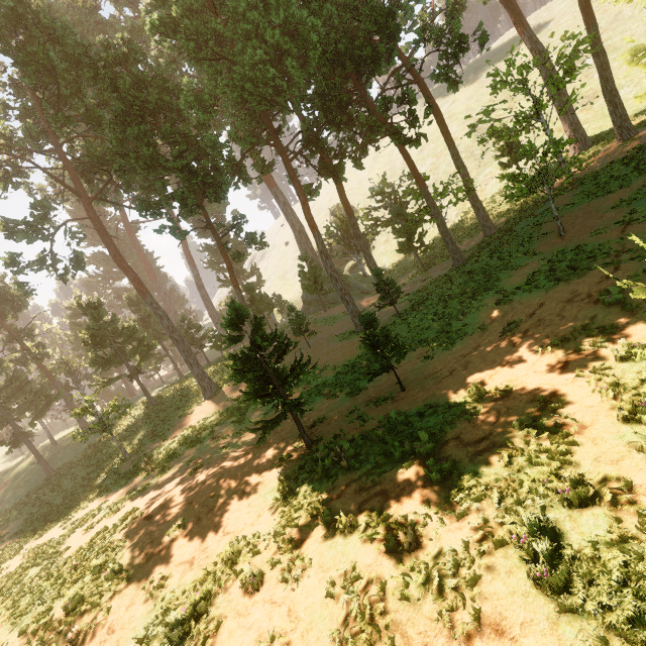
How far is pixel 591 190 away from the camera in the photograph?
1908cm

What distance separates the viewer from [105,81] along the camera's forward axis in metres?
20.1

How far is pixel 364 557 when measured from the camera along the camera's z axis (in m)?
6.75

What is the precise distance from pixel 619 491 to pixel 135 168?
26.5 m

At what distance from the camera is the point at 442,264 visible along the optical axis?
2730 cm

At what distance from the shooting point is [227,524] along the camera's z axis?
33.5ft

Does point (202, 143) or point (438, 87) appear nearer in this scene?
point (202, 143)

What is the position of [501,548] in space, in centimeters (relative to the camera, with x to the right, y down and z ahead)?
(304, 385, 552)

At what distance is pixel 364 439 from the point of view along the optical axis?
11055mm

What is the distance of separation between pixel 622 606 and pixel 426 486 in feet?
12.4

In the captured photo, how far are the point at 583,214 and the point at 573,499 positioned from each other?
18501 millimetres

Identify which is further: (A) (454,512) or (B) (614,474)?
(A) (454,512)

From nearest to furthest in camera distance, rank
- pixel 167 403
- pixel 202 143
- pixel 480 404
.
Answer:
1. pixel 480 404
2. pixel 202 143
3. pixel 167 403

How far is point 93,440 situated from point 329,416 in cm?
2985

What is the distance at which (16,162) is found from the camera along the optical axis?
77.4ft

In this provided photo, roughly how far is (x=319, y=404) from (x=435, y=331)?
7.55 meters

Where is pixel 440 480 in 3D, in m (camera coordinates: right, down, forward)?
(2.74, 3.68, 7.52)

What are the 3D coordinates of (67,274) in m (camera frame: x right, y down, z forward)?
(-19.68, -3.77, 24.84)

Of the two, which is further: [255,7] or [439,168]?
[439,168]

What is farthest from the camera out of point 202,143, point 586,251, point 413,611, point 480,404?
point 202,143

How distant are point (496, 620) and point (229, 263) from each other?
80.5 ft

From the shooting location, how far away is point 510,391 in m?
9.31

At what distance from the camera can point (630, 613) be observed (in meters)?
4.02
